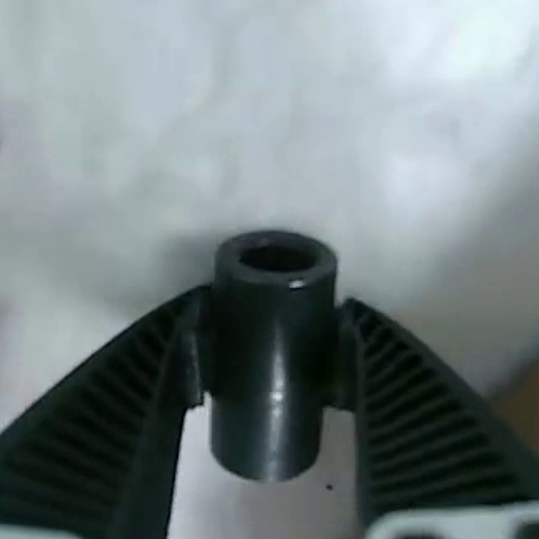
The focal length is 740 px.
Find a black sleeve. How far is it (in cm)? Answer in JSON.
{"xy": [271, 357], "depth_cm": 11.8}
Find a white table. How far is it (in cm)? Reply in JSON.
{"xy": [313, 9], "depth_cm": 10.2}
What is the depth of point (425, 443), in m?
0.094
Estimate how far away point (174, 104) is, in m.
0.108
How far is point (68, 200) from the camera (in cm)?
11.3
